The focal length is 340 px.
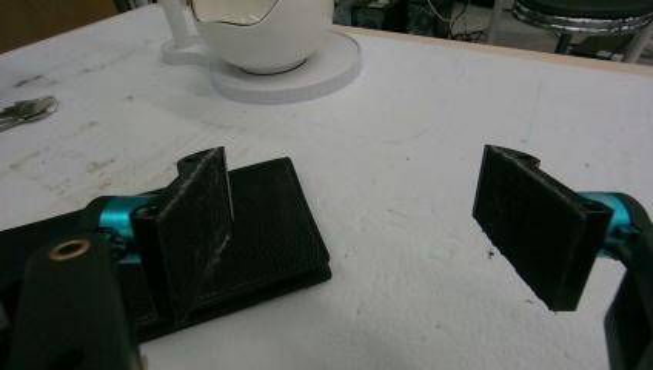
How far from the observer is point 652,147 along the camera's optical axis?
0.771ft

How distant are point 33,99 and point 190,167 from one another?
0.40m

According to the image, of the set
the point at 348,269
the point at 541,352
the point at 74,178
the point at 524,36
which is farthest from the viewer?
the point at 524,36

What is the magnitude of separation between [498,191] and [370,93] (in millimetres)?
236

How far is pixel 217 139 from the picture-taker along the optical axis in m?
0.28

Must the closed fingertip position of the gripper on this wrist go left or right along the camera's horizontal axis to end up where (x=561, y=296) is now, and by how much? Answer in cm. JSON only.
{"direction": "right", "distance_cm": 4.6}

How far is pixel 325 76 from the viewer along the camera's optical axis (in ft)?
1.06

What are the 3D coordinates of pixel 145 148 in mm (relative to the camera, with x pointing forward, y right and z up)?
(279, -151, 30)

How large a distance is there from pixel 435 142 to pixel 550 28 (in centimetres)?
83.7

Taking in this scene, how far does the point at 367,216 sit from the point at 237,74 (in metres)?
0.22

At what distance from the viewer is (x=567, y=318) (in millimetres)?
154

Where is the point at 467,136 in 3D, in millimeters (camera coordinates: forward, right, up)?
(260, 110, 37)

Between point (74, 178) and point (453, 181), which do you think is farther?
point (74, 178)

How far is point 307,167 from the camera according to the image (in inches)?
9.70

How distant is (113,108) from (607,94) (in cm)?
46.3

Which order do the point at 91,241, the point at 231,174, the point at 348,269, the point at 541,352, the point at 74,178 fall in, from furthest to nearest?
the point at 74,178 > the point at 231,174 > the point at 348,269 > the point at 541,352 > the point at 91,241

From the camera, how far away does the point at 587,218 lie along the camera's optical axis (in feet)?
0.23

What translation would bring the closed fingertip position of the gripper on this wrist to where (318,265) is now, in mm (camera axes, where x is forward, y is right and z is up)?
(52, -13, -33)

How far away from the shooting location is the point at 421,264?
180mm

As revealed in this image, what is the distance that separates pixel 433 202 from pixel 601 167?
0.12m

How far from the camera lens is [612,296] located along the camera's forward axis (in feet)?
0.52

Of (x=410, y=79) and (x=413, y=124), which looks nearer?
(x=413, y=124)

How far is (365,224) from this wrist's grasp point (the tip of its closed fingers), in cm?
9.4

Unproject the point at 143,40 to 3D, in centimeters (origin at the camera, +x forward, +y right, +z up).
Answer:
(48.0, -26.3, 20.8)

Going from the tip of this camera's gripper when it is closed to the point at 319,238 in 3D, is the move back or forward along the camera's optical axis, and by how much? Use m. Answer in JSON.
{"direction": "forward", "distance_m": 0.063}

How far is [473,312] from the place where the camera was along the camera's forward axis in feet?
0.52
